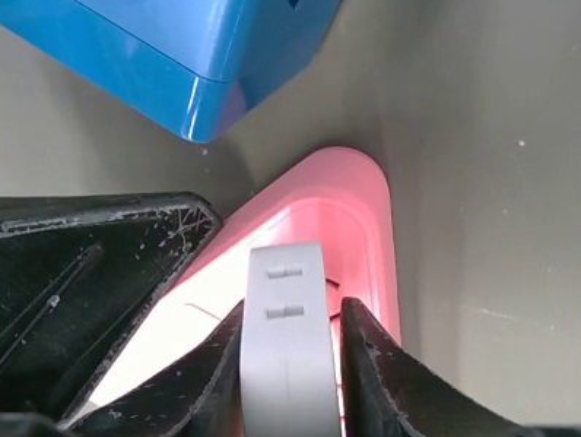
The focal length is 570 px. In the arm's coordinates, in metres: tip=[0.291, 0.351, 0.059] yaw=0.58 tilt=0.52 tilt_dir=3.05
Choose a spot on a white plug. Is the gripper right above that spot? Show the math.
White plug: at (291, 415)
Spot straight below the gripper: (359, 227)
Gap right in the image ≈ 0.018 m (measured in the arm's xy plane; from this camera angle, the point appears left of the landing spot)
Gap up in the image ≈ 0.015 m (measured in the arm's xy plane; from this camera angle, the point appears below the landing spot)
Image right, in the arm's axes = (cos(yaw), sin(yaw)) = (cos(0.58), sin(0.58)) = (0.836, 0.548)
Image up, in the arm's axes = (-sin(yaw), cos(yaw)) = (-0.548, 0.836)
Move = gap right × image right + gap up × image up = 0.018 × (0.836, 0.548) + 0.015 × (-0.548, 0.836) = (0.007, 0.022) m
Target = tip + move = (0.291, 0.351) + (0.007, 0.022) = (0.298, 0.373) m
Length of the move = √(0.007² + 0.022²) = 0.023 m
Lined up (within 0.02 m)? 0.023 ≥ 0.02, so no
